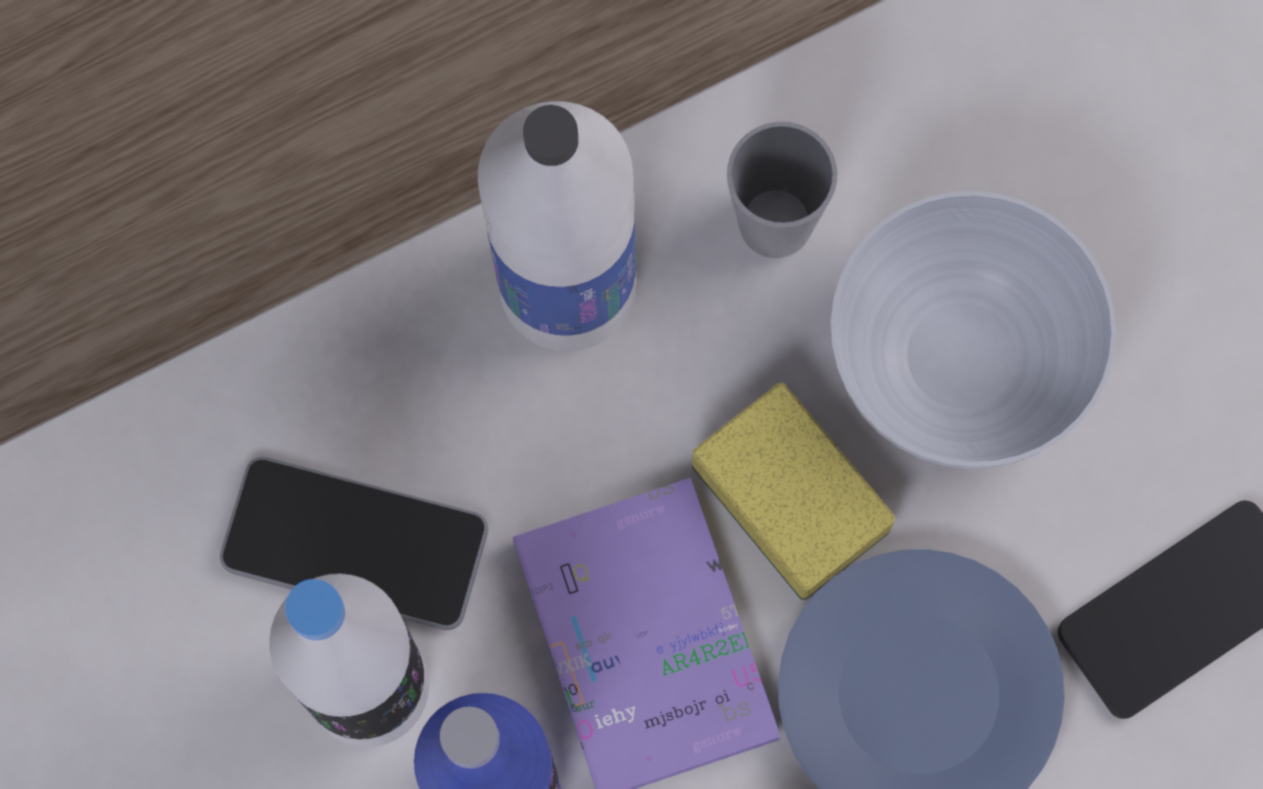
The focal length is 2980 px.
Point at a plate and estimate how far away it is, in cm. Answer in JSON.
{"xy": [921, 678], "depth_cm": 184.8}
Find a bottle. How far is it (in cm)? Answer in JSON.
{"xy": [560, 224], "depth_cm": 166.2}
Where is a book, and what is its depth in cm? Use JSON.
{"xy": [645, 638], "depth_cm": 184.0}
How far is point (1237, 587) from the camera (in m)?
1.85
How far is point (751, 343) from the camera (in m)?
1.90
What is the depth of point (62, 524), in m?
1.88
